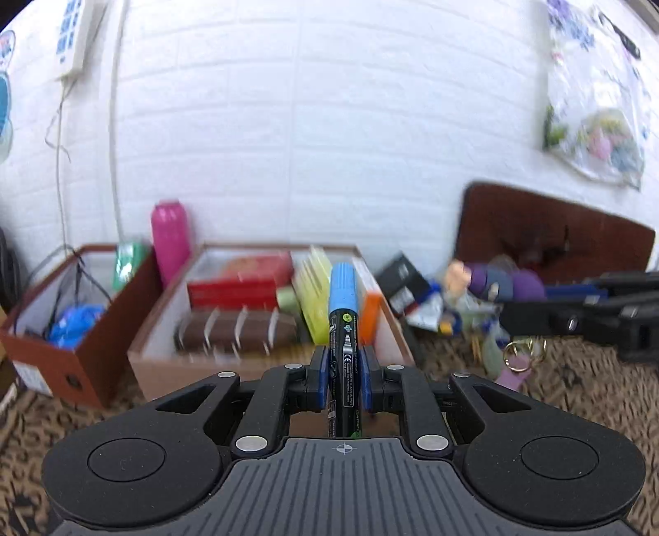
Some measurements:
How far into the scene is the pink bottle at (170, 239), counting from the camera?
Answer: 442 mm
Report the depth value at pixel (323, 343).
Answer: 369 mm
I'd like the distance from the camera to pixel (334, 81).
Answer: 424 mm
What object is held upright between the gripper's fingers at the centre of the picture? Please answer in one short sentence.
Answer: It is a marker pen with a black barrel and a blue cap.
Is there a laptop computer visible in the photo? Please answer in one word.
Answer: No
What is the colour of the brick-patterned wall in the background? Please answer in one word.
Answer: White
Work out which of the darker brown box at (82, 289) and the blue cap at (343, 290) is closer to the camera.
Answer: The blue cap
